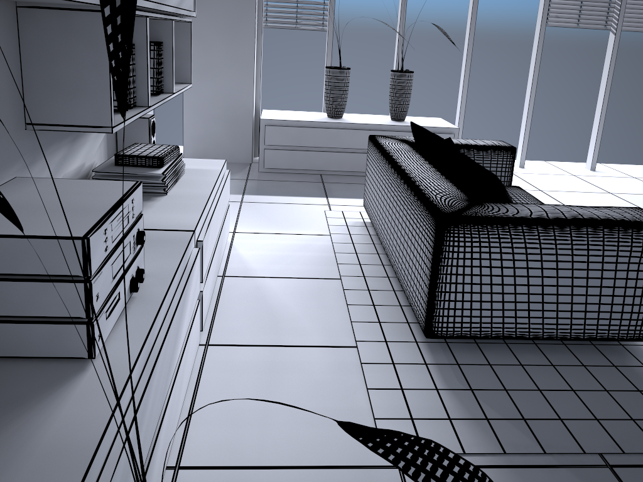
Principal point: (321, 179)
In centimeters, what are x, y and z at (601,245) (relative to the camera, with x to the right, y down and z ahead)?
(101, 24, 200)

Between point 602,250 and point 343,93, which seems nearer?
point 602,250

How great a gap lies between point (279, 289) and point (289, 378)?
685 millimetres

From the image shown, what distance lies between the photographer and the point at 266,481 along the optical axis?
4.74 feet

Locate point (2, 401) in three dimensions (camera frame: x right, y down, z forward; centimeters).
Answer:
(-59, 41, 102)

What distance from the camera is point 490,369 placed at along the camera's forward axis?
200 centimetres

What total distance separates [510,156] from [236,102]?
2.42 m

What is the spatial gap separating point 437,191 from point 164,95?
1.44 metres

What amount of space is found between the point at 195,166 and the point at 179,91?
47 cm

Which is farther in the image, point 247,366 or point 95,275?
point 247,366

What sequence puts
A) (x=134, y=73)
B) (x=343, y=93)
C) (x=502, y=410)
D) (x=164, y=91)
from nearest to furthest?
(x=502, y=410), (x=134, y=73), (x=164, y=91), (x=343, y=93)

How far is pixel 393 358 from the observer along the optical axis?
6.67 feet

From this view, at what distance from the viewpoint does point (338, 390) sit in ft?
6.02

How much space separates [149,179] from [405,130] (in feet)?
9.14

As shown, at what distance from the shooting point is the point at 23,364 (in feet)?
3.72

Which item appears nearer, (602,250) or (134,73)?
(602,250)

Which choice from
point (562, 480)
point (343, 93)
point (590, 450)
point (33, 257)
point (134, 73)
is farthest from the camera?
point (343, 93)

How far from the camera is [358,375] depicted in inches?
75.7

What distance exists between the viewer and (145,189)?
229cm

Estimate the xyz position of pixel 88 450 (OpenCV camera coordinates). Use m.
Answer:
(-0.38, 0.45, 0.91)

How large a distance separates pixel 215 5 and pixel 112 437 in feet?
13.4

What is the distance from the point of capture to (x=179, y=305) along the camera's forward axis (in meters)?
1.53

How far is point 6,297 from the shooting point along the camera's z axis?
3.62 ft
